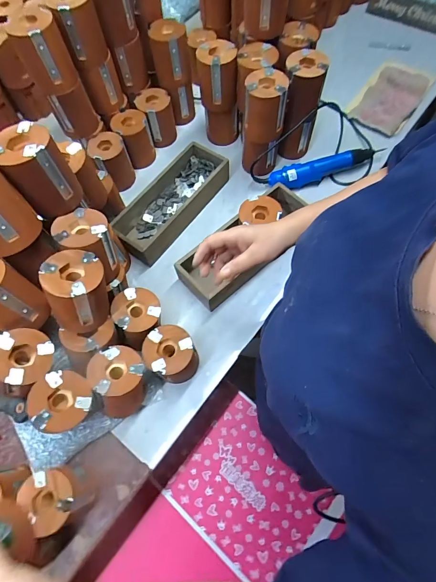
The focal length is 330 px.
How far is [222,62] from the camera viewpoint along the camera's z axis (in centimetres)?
64.3

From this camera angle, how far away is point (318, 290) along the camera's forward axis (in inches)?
11.05

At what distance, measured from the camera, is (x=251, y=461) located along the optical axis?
0.756m

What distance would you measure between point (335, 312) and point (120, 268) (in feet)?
1.317

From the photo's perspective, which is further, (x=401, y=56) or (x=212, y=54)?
(x=401, y=56)

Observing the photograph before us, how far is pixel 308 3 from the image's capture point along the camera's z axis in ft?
2.851

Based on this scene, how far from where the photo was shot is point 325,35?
1.010 meters

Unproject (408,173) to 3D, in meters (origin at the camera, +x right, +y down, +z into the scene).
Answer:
(0.150, -0.093, 0.257)

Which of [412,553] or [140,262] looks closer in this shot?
[412,553]

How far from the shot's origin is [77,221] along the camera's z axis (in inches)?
19.45

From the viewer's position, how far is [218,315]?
0.638 m

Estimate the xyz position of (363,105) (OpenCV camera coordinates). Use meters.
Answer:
(0.373, -0.474, 0.837)

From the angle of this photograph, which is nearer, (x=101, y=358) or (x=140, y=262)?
(x=101, y=358)

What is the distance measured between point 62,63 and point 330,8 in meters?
0.871

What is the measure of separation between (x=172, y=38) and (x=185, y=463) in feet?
3.023

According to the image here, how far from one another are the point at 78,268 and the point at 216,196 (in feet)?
1.314

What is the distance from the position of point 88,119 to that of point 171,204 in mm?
255

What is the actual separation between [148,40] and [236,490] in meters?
1.002

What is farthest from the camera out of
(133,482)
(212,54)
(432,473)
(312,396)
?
(212,54)

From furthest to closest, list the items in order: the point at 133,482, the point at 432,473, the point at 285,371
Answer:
the point at 133,482
the point at 285,371
the point at 432,473

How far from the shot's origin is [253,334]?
2.093ft

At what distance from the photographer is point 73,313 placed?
0.445 meters

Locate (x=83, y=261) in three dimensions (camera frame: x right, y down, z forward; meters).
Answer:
(-0.186, -0.041, 0.453)
